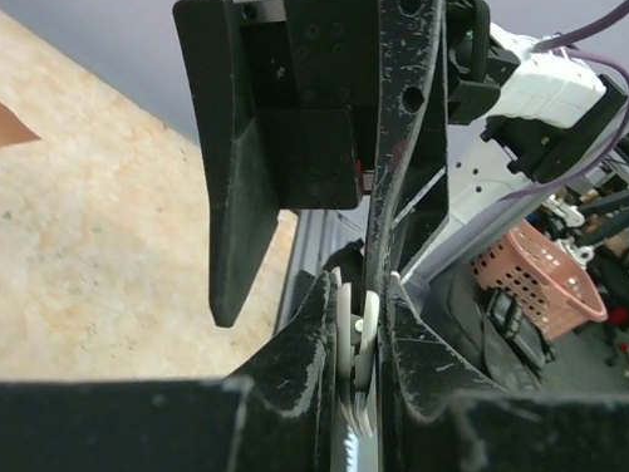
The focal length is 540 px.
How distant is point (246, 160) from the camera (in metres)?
0.215

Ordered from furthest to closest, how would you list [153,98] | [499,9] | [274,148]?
1. [153,98]
2. [499,9]
3. [274,148]

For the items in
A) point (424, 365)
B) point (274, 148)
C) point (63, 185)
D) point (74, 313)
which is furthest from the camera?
point (63, 185)

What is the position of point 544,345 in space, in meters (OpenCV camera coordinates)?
(0.429, 0.205, 0.985)

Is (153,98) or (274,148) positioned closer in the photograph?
(274,148)

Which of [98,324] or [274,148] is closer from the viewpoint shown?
[274,148]

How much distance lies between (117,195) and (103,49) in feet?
1.030

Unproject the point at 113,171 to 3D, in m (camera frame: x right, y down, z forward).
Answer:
(-0.246, -0.080, 0.687)

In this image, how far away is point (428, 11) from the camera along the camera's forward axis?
182 mm

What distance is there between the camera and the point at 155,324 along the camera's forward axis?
57.7cm

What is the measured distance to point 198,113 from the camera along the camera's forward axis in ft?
0.689

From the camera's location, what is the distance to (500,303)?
0.959 m

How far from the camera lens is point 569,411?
3.6cm

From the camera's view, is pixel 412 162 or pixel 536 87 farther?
pixel 536 87

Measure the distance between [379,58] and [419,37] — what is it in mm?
16

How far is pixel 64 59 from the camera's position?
77.1 centimetres

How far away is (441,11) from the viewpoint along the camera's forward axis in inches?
7.34

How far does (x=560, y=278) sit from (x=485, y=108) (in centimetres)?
95.4

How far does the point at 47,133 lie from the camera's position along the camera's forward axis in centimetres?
65.7

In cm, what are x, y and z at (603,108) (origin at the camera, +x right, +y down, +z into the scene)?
(27.1, -12.0, 48.2)

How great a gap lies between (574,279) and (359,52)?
1110mm

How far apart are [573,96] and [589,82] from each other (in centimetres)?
2.1

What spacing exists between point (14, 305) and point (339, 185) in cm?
38.1
